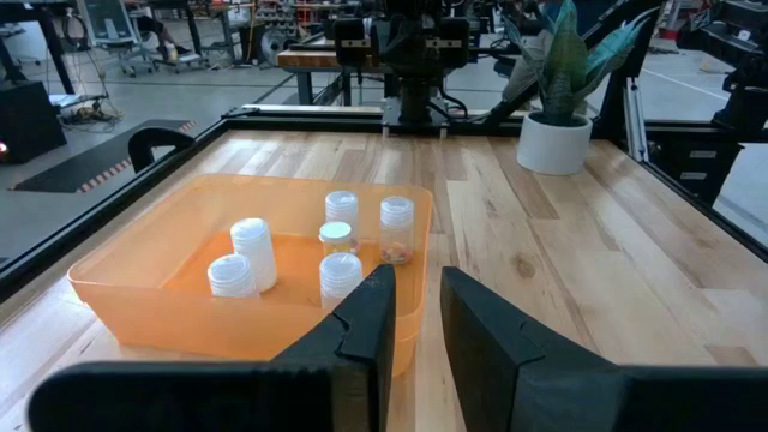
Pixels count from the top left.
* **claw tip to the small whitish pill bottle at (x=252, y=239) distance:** 25 centimeters
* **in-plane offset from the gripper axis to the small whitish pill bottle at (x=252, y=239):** 12 centimeters left / 7 centimeters down
